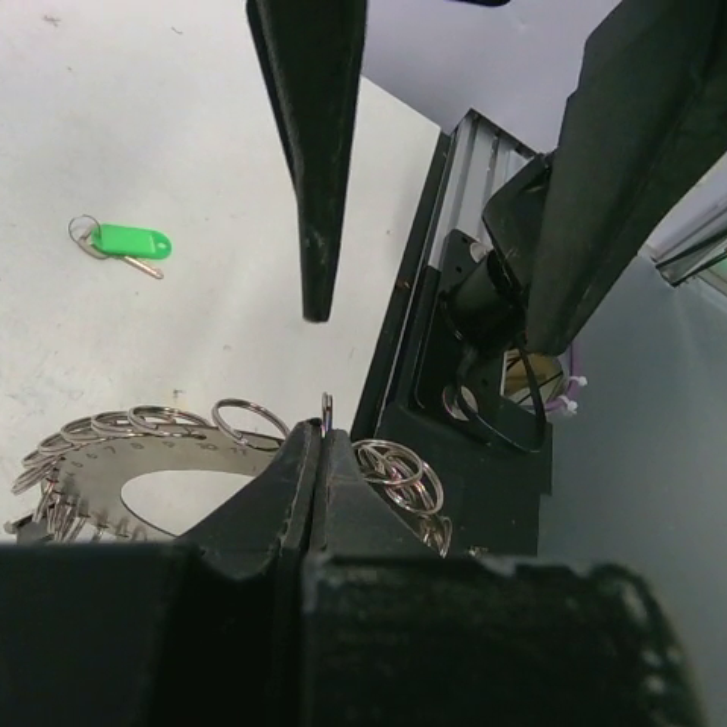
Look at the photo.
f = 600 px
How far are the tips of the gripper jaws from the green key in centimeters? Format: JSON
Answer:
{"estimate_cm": 27.4}
